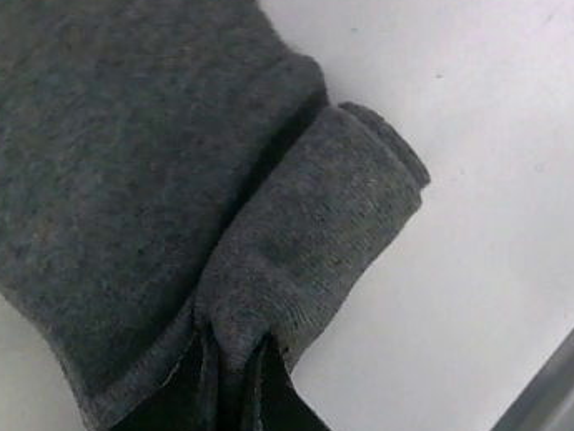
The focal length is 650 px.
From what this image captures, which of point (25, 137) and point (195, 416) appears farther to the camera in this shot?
point (25, 137)

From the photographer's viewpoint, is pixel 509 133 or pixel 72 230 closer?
pixel 72 230

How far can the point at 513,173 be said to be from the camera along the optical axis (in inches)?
7.75

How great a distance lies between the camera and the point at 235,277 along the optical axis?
0.455 ft

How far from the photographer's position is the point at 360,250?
0.145 metres

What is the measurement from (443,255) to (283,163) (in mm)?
66

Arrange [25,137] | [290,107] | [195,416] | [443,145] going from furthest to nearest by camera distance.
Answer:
[443,145], [290,107], [25,137], [195,416]

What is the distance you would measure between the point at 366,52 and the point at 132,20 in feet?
0.201

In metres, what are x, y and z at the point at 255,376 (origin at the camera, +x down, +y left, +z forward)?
(0.028, 0.005, 0.110)

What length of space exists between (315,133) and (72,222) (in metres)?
0.056

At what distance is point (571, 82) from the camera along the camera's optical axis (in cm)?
20.3

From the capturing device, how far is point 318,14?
16.5cm

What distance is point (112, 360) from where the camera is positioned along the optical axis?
0.142 m

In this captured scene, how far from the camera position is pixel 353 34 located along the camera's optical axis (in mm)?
170

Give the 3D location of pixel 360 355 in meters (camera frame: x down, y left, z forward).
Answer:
(0.039, -0.020, 0.179)

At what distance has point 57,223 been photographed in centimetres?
13.8

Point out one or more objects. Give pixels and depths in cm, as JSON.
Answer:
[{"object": "socks", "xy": [22, 85], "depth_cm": 13.4}, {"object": "white table", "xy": [538, 69], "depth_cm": 19.7}]

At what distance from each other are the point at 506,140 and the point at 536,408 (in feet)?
0.290
